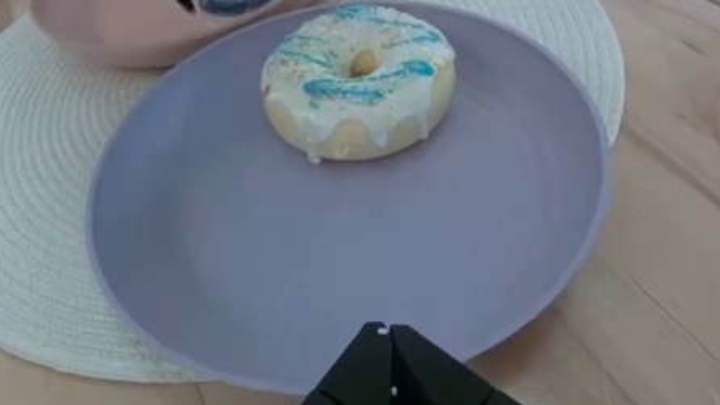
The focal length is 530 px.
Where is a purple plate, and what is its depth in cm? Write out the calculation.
Location: (304, 267)
Endpoints: (89, 243), (605, 141)
Apparent size = √((605 - 89)² + (243 - 141)²) = 526 px
True size ≈ 19.0 cm
Depth = focal length × true size / apparent size = 530 × 19.0 / 526 = 19.1 cm
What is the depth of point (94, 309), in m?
0.20
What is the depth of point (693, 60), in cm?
23.8
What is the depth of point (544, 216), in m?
0.19
